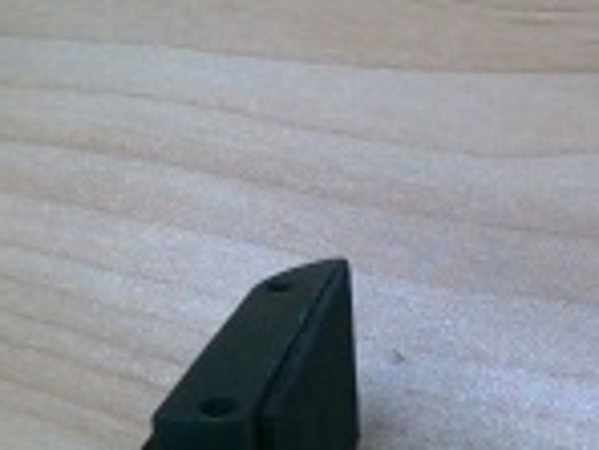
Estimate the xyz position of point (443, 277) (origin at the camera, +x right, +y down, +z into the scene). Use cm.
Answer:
(1.9, 0.7, 11.6)

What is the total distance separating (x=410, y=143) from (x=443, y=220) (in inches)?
0.57

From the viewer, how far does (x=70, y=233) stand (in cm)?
13.2

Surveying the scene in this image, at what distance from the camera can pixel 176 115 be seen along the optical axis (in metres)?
0.14

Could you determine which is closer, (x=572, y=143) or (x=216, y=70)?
(x=572, y=143)

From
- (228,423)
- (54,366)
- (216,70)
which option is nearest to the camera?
(228,423)

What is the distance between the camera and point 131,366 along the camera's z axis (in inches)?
4.67

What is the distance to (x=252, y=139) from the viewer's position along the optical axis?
0.14 meters

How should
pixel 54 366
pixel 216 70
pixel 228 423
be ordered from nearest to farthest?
1. pixel 228 423
2. pixel 54 366
3. pixel 216 70

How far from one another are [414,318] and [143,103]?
0.184 ft

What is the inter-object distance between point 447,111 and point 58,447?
6.9 centimetres

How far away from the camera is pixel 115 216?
13.3cm

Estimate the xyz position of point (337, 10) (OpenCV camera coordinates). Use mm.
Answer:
(7, -34, 148)

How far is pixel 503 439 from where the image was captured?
0.336 ft

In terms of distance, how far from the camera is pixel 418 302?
0.378 feet

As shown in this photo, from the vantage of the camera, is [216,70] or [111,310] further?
[216,70]

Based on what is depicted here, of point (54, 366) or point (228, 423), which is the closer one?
point (228, 423)

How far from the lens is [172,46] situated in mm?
149

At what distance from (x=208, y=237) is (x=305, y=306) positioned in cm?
4.5

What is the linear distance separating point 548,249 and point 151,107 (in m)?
0.06

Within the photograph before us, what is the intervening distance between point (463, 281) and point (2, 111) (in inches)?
3.00

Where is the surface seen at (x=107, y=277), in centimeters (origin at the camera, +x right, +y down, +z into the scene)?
(-2.5, 0.7, 12.7)

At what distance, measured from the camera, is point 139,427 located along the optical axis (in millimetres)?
114
